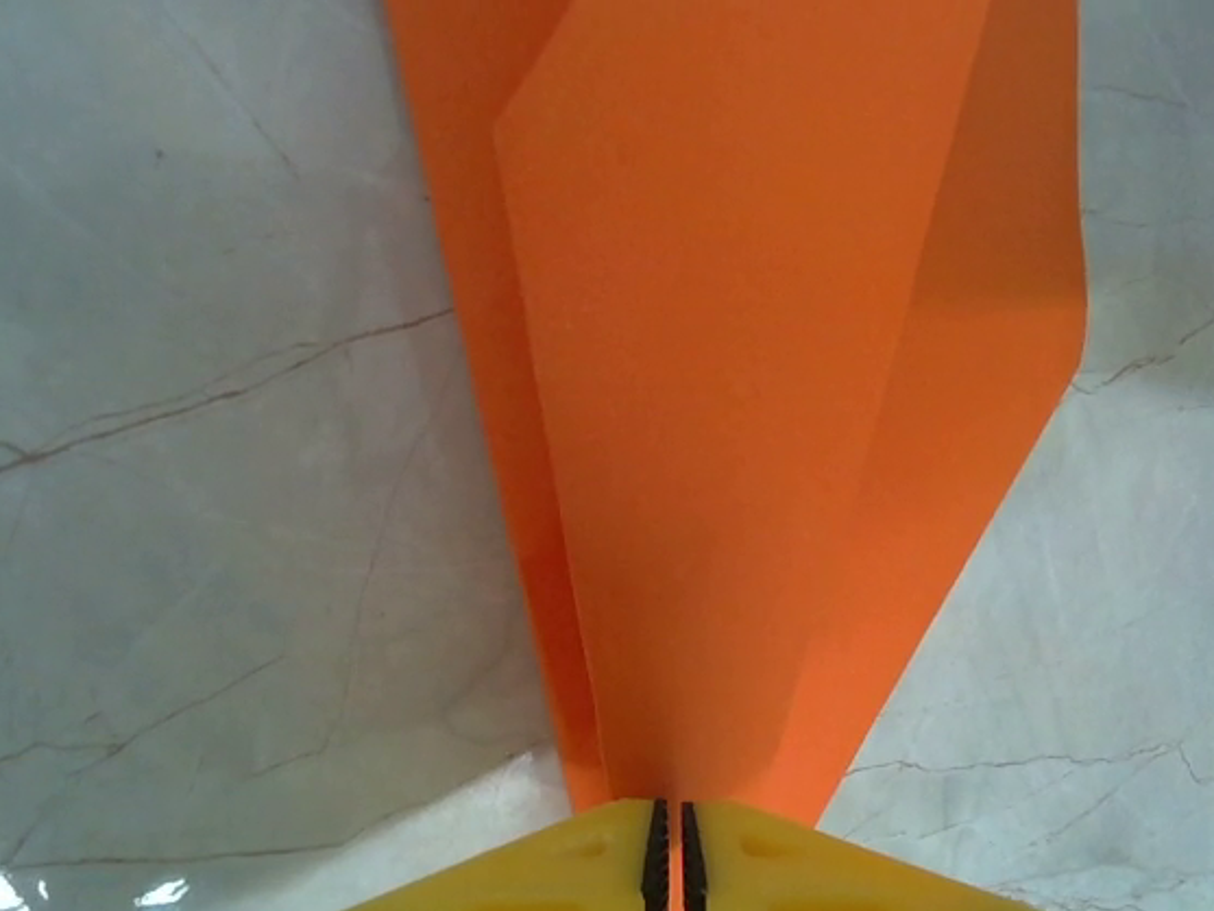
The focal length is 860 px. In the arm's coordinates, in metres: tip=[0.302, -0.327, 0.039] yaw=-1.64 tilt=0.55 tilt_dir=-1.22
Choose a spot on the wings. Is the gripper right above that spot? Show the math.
Wings: pixel (748, 321)
Going straight down, the gripper lands at: (618, 783)
Error right in the image ≈ 0.020 m
Error up in the image ≈ 0.055 m
Image right, in the arm's axes = (cos(yaw), sin(yaw)) = (cos(-1.64), sin(-1.64)) = (-0.069, -0.998)
Image up, in the arm's axes = (-sin(yaw), cos(yaw)) = (0.998, -0.069)
Move = error right × image right + error up × image up = 0.020 × (-0.069, -0.998) + 0.055 × (0.998, -0.069) = (0.054, -0.024) m
Goal = tip + move = (0.302, -0.327) + (0.054, -0.024) = (0.356, -0.351) m
Length of the move = √(0.054² + (-0.024)²) = 0.059 m
Lined up (within 0.02 m)? 0.059 ≥ 0.02, so no
